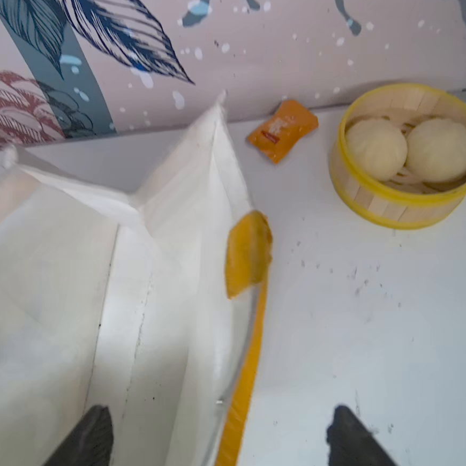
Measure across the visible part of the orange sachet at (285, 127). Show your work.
True size ≈ 9.5 cm
Opposite edges: (261, 152), (306, 108)
Apparent size = √((306 − 261)² + (152 − 108)²) = 63 px
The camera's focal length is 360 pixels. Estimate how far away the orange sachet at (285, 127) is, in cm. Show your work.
Depth = focal length × true size ÷ apparent size = 360 × 9.5 ÷ 63 = 54.3 cm
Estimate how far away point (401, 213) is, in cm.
41.7
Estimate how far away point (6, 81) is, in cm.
54.5
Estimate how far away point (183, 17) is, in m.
0.479
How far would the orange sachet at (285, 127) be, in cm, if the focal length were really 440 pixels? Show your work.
Depth = focal length × true size ÷ apparent size = 440 × 9.5 ÷ 63 = 66.3 cm
